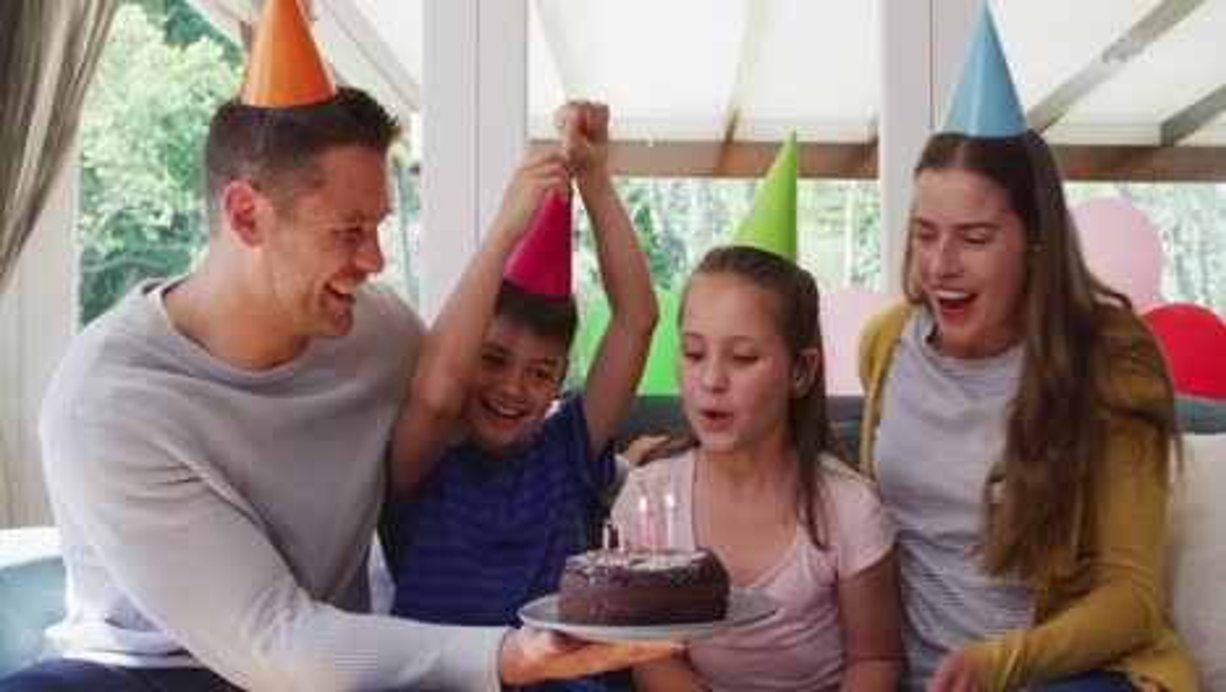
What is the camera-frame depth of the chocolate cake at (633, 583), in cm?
150.4
